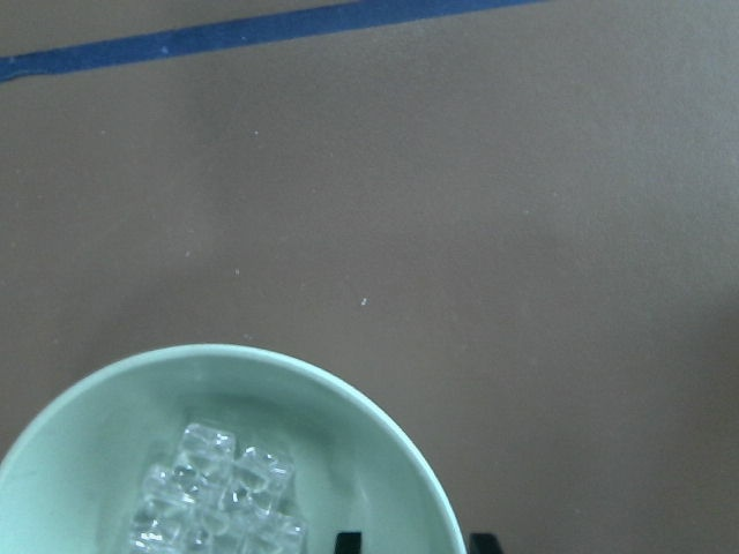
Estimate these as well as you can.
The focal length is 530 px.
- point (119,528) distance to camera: 18.1 cm
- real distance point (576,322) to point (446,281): 4.8 cm
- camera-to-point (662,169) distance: 18.7 cm
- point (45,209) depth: 20.2 cm
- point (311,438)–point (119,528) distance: 7.1 cm
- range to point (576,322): 18.9 cm
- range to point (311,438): 18.8 cm
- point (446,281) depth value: 19.2 cm
